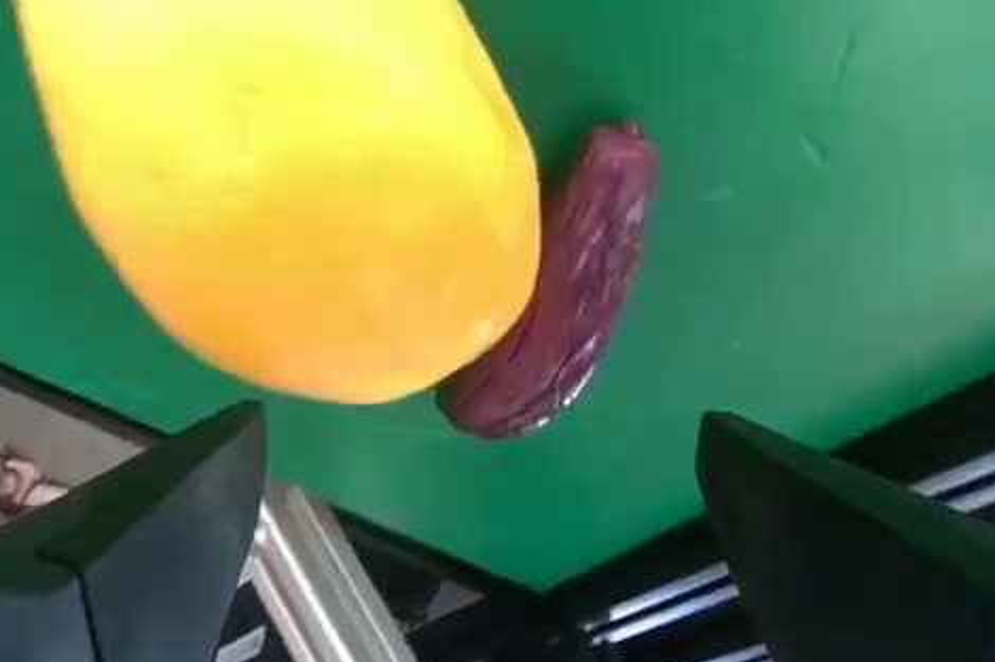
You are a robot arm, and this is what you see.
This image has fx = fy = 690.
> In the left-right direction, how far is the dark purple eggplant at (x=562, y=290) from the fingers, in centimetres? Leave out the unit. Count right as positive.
1.0
